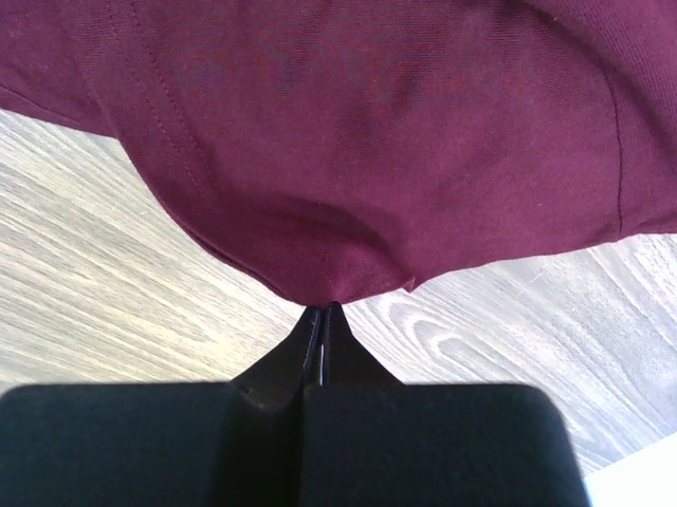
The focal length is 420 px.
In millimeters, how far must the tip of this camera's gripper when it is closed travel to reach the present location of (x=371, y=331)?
81

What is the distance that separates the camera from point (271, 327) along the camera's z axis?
0.702ft

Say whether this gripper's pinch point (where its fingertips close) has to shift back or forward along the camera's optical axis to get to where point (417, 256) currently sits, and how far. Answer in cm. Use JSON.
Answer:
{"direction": "forward", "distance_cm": 4.5}

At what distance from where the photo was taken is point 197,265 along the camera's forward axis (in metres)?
0.187

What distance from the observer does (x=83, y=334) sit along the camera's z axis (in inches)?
7.95

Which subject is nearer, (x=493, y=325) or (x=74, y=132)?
(x=74, y=132)

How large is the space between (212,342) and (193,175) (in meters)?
0.093

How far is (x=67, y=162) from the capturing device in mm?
154

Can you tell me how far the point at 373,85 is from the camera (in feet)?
0.478

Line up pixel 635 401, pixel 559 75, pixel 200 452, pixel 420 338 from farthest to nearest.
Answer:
pixel 635 401
pixel 420 338
pixel 559 75
pixel 200 452

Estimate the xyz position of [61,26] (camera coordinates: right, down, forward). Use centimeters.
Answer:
(-8.7, -7.1, 12.8)

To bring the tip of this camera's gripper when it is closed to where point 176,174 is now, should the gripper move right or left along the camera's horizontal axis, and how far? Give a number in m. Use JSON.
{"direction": "left", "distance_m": 0.058}

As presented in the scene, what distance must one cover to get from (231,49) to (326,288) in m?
0.094

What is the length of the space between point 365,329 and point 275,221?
0.268 feet

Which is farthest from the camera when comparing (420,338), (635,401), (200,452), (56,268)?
(635,401)

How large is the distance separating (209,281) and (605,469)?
371mm

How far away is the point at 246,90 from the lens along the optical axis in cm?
14.6

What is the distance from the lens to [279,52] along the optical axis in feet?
0.453

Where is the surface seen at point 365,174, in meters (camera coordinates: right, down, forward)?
(0.010, -0.032, 0.167)

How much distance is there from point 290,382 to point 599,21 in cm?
13.6

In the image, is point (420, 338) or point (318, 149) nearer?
point (318, 149)

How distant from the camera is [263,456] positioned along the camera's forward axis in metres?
0.050

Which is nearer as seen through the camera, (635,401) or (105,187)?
(105,187)

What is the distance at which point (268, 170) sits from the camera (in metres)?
0.164

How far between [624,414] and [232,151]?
13.04 inches

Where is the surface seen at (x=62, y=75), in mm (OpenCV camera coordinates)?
(-92, -60, 135)

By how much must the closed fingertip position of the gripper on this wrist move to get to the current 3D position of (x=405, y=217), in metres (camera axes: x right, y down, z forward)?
(0.034, -0.036, 0.032)
